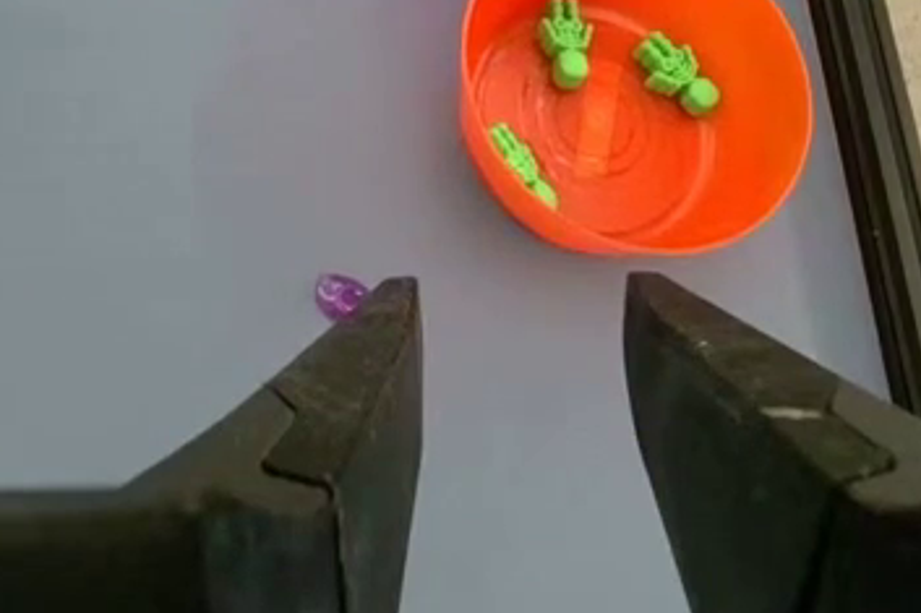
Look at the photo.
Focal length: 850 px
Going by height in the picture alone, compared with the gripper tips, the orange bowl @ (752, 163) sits higher.
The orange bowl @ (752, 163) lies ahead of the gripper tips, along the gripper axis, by 17.6 cm.
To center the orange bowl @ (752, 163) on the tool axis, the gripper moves 9.6 cm to the right and 4.0 cm down.
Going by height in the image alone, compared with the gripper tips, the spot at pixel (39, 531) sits lower.
